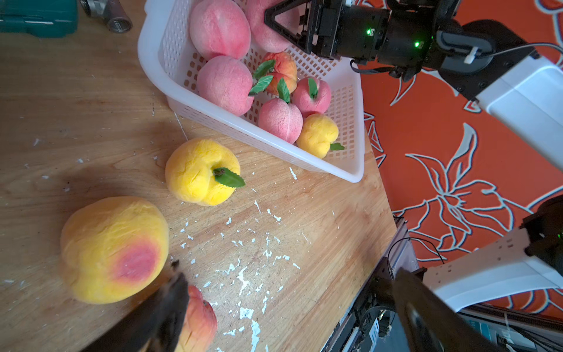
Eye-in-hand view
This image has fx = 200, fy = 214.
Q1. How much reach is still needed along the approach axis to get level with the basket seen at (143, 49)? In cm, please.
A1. 12.1 centimetres.

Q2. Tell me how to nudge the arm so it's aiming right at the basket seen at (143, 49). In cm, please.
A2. Left by 11.4 centimetres, then up by 9.8 centimetres.

